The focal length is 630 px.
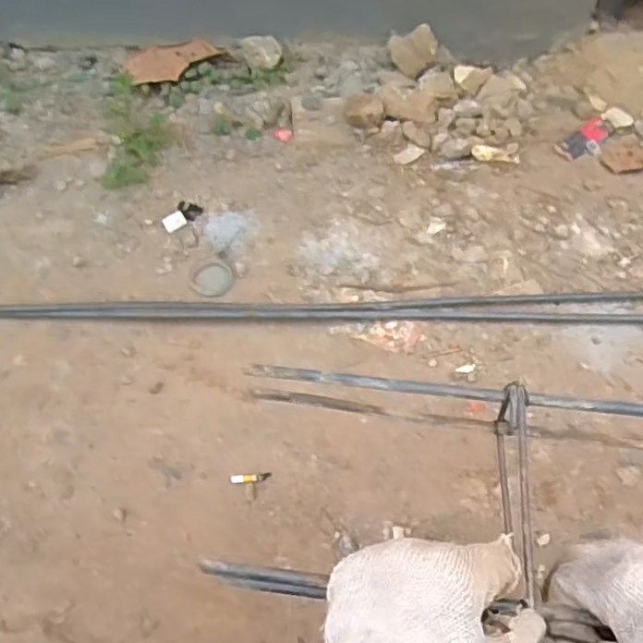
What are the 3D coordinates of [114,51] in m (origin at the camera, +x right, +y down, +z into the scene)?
(-0.375, -0.489, 1.134)

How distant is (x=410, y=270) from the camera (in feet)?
2.747

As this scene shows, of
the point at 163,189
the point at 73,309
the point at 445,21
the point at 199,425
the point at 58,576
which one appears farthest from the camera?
the point at 445,21

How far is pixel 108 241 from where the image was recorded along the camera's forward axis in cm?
89.3

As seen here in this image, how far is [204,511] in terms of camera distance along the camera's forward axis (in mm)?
684

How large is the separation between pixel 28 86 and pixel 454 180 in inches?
29.11

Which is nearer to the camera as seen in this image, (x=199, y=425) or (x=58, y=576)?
(x=58, y=576)

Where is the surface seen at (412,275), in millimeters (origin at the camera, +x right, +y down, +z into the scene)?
(121, -61, 835)

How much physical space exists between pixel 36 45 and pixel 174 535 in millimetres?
927

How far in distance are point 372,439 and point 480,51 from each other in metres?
0.715

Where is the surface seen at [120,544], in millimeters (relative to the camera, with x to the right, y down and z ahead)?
(-212, 235, 660)

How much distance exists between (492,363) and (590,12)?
653 mm

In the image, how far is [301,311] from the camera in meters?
0.807

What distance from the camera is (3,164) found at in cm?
90.2

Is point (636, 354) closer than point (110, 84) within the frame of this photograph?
Yes

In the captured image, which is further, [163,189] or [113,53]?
[113,53]

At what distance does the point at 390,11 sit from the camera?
1.086 meters

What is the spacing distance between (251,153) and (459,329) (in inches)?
17.01

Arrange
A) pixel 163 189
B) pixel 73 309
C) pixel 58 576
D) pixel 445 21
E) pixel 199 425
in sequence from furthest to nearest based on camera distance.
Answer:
pixel 445 21 → pixel 163 189 → pixel 73 309 → pixel 199 425 → pixel 58 576

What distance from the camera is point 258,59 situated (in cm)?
104.6

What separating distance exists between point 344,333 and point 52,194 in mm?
504

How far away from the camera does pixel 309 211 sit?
0.875 m

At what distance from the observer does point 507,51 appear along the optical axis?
3.468 ft
